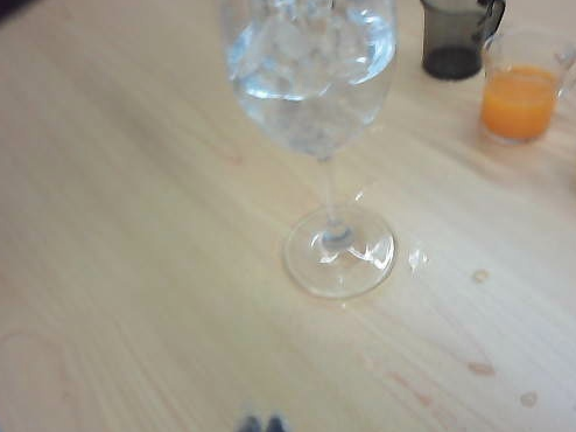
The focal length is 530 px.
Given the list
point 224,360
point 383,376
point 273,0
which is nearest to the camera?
point 273,0

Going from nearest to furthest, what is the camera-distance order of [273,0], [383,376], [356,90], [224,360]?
[273,0]
[356,90]
[383,376]
[224,360]

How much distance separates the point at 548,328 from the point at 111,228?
0.297 m

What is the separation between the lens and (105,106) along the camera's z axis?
0.497 meters

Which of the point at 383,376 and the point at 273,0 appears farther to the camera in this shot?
the point at 383,376

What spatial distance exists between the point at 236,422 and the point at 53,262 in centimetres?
18.4

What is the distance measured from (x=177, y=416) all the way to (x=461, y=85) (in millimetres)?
331

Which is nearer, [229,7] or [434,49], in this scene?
[229,7]

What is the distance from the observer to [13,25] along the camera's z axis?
633 mm

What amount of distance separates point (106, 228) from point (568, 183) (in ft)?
1.067

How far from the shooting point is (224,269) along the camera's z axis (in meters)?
0.352

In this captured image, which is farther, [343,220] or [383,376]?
[343,220]

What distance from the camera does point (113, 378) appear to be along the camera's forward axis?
313mm

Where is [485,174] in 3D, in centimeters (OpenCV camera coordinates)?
(13.9, -2.9, 36.9)

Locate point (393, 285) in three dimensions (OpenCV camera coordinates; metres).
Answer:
(0.065, 0.043, 0.322)

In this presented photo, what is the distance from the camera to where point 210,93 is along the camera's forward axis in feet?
1.593

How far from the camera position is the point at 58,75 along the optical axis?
21.45 inches

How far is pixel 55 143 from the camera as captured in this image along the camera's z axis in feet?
1.547

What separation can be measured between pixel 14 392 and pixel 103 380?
0.174 feet

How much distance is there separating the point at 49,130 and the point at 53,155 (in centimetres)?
3.9

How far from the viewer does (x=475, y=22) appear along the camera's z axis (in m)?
0.407

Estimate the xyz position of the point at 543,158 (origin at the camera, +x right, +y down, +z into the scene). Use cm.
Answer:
(18.2, -4.1, 37.0)

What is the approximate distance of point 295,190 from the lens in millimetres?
388
